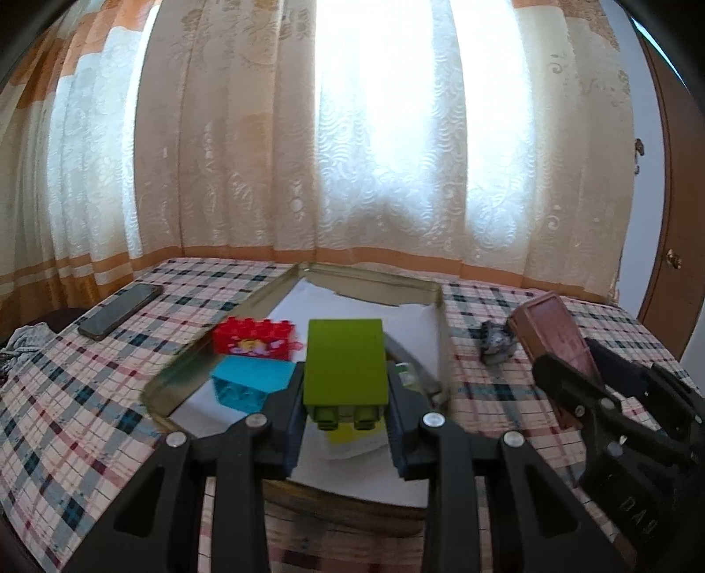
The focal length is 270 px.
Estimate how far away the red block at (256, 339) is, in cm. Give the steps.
Actual span ≈ 2.8 cm
Edge pixels: (255, 356), (258, 320)
Span in pixels = sqrt((258 - 255)^2 + (356 - 320)^2) = 36 px
Depth = focal length * actual span / span in pixels = 270 * 2.8 / 36 = 21.0 cm
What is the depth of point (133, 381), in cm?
19.8
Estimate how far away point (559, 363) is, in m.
0.093
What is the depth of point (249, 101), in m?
0.362
